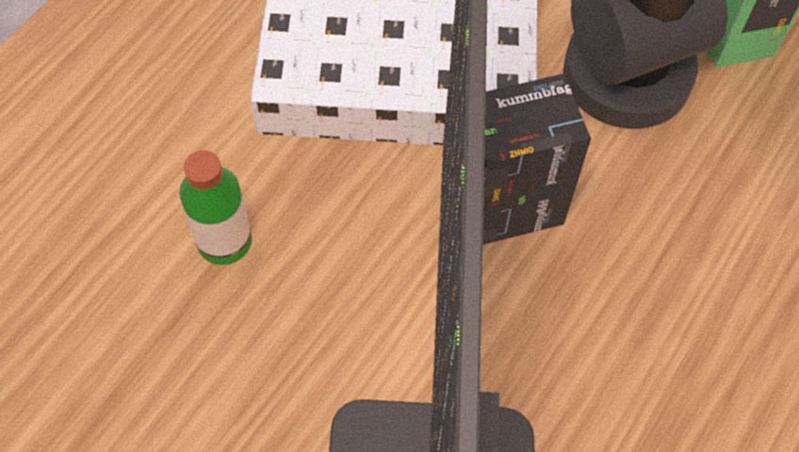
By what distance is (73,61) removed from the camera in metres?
1.064

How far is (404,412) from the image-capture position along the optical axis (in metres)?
0.886

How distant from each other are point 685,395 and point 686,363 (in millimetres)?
29

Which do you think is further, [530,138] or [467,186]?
[530,138]

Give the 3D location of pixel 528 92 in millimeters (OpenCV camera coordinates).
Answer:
(106, -110, 871)

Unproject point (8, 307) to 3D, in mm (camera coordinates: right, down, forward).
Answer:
(-347, 72, 938)

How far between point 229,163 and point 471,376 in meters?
0.657

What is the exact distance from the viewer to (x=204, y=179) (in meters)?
0.849

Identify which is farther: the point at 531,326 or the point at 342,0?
the point at 342,0

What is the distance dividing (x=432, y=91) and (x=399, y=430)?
314mm

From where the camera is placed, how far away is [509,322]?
0.936 m

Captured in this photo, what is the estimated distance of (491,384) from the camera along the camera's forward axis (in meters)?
0.909

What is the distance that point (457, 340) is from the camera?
0.408 metres

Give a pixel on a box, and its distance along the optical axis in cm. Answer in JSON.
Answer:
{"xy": [530, 156], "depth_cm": 85.0}

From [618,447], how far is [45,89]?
643 mm

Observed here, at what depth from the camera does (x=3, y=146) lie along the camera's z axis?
3.335 ft

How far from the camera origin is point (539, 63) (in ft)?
3.508

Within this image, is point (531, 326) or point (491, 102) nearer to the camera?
point (491, 102)
